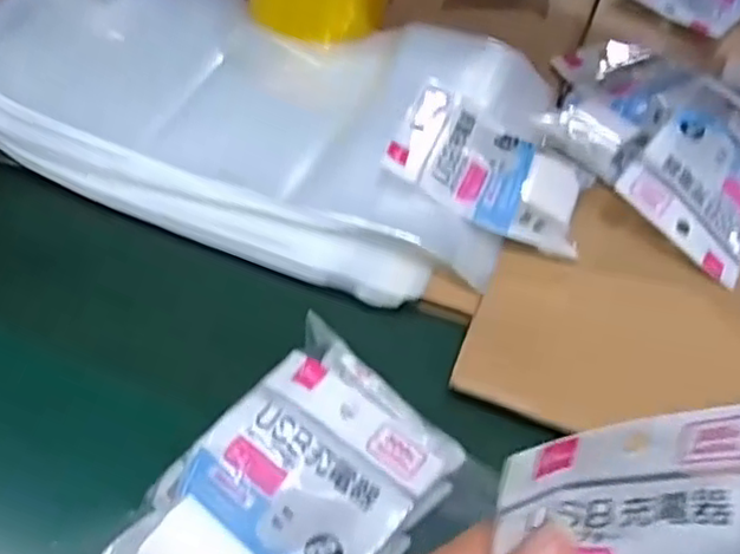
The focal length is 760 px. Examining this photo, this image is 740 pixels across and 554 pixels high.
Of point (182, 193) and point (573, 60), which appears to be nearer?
point (182, 193)

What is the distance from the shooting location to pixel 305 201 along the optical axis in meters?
0.489

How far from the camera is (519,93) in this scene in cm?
55.6

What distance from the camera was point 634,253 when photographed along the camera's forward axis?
490 millimetres

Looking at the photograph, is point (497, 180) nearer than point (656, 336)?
No

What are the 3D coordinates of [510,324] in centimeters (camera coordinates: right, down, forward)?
(7.8, 2.7, 43.0)

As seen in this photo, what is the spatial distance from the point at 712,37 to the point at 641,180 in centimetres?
22.9

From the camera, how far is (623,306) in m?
0.441

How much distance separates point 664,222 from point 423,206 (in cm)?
15.0

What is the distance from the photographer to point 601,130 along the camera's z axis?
0.529 m

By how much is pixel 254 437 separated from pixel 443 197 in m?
0.200

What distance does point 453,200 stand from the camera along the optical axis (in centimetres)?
47.3

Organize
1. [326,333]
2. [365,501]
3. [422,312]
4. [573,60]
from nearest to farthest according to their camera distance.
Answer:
1. [365,501]
2. [326,333]
3. [422,312]
4. [573,60]

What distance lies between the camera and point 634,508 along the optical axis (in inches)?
10.07

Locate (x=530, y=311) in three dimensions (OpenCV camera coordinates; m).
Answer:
(0.090, 0.019, 0.434)

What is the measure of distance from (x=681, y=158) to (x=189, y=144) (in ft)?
1.055

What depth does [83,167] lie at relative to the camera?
493 mm

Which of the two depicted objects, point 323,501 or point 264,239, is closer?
point 323,501

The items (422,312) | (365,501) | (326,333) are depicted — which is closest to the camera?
(365,501)

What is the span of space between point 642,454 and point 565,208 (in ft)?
0.862

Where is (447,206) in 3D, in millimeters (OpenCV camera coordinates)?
(47, -43, 471)

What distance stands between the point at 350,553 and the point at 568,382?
159 millimetres

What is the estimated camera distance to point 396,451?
344 mm
